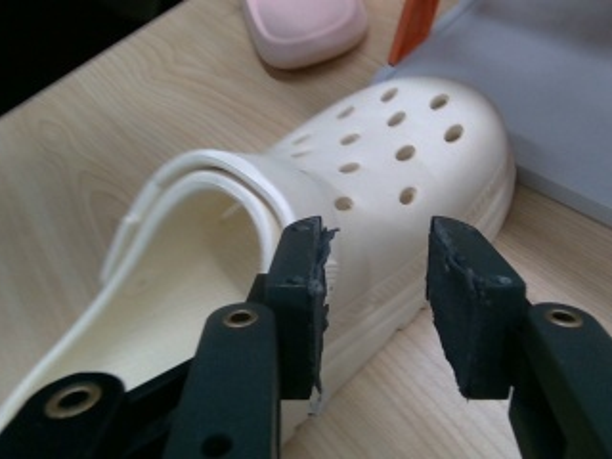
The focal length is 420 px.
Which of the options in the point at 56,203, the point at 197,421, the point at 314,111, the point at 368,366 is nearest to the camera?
the point at 197,421

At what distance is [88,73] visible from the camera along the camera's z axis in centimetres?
40.8

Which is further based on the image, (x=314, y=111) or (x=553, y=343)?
(x=314, y=111)

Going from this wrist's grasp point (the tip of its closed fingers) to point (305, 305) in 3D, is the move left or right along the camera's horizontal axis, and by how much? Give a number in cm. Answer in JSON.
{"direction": "left", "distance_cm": 1.9}

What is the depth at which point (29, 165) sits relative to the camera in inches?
13.82

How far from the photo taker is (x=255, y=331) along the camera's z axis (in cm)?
6.9

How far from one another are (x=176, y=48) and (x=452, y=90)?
30.0 centimetres

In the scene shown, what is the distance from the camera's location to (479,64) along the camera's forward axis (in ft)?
0.87

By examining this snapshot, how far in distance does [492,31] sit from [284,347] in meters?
0.29

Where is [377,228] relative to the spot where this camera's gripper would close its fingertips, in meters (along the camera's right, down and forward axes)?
(0.007, -0.007, 0.038)

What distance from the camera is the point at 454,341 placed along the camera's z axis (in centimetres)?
8.1

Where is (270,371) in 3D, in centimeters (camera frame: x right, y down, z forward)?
(-0.5, 2.0, 6.0)

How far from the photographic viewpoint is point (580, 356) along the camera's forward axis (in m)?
0.06

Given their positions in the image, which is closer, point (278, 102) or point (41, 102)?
point (278, 102)

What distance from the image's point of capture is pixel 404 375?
0.592ft

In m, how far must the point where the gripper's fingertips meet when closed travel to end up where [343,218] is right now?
0.04

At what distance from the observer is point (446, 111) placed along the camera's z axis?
0.17 meters

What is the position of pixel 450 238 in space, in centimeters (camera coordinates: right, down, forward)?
(3.1, 0.2, 8.8)

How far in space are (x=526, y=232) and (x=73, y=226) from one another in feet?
0.93

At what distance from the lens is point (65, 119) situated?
37.4 cm

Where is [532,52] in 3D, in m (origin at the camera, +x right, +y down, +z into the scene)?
(0.147, -0.115, 0.257)

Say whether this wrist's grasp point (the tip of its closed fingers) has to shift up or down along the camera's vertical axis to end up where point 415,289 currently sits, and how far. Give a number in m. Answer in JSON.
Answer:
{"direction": "down", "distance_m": 0.019}

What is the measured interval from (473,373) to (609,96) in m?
0.23

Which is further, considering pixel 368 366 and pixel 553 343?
pixel 368 366

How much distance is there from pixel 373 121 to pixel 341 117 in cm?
1.8

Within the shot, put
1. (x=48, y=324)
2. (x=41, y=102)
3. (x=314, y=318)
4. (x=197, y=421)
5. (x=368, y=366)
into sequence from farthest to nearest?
(x=41, y=102) → (x=48, y=324) → (x=368, y=366) → (x=314, y=318) → (x=197, y=421)
